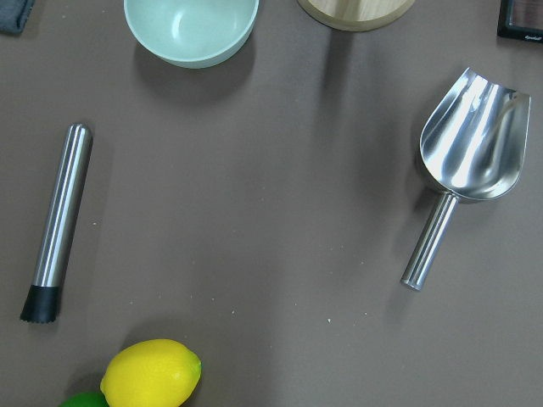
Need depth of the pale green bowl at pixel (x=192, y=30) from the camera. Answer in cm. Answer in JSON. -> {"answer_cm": 43}
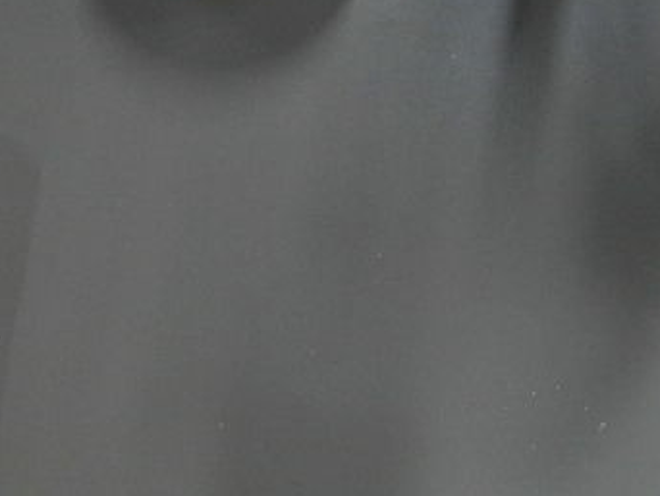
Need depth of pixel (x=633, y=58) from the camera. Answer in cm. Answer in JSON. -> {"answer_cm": 42}
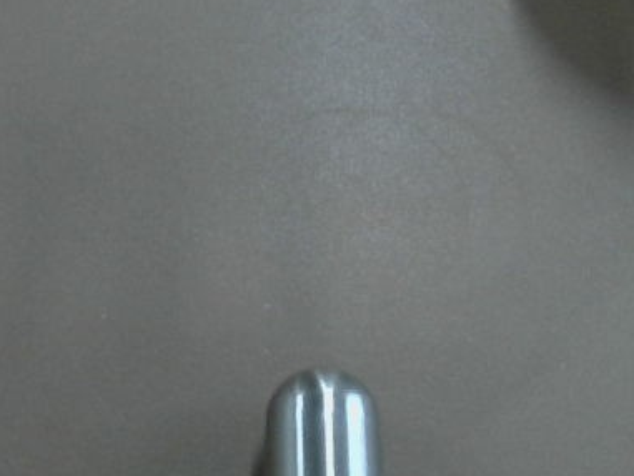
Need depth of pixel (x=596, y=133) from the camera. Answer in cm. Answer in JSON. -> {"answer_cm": 22}
